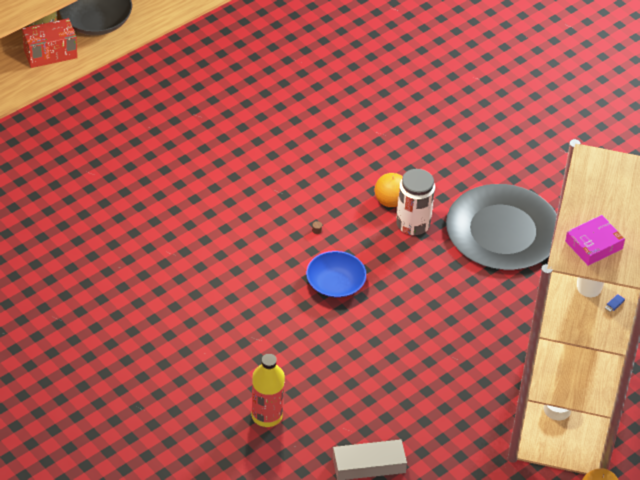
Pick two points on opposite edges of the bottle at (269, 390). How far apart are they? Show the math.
Physical size ~ 6.3 cm
Edges: (252, 390), (283, 390)
Size in pixels = 283 - 252 = 31 px
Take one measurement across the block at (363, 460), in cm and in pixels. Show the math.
Physical size ~ 14.3 cm
Edges: (334, 463), (404, 456)
Size in pixels = sqrt((404 - 334)**2 + (463 - 456)**2) = 70 px
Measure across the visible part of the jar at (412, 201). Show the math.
Physical size ~ 7.5 cm
Edges: (398, 200), (432, 203)
Size in pixels = sqrt((432 - 398)**2 + (203 - 200)**2) = 34 px
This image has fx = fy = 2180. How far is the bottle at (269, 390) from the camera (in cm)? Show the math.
Depth = focal length * physical size / size in pixels = 2180 * 6.3 / 31 = 443.0 cm
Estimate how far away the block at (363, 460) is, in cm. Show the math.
Depth = focal length * physical size / size in pixels = 2180 * 14.3 / 70 = 445.3 cm
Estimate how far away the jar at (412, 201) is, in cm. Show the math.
Depth = focal length * physical size / size in pixels = 2180 * 7.5 / 34 = 480.9 cm
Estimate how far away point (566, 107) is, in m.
5.163
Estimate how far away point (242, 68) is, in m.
5.205
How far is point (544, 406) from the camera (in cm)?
454.7
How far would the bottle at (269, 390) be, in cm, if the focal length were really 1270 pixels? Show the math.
Depth = focal length * physical size / size in pixels = 1270 * 6.3 / 31 = 258.1 cm
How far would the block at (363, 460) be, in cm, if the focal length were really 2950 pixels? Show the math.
Depth = focal length * physical size / size in pixels = 2950 * 14.3 / 70 = 602.6 cm
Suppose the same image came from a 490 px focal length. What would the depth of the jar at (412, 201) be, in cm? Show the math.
Depth = focal length * physical size / size in pixels = 490 * 7.5 / 34 = 108.1 cm
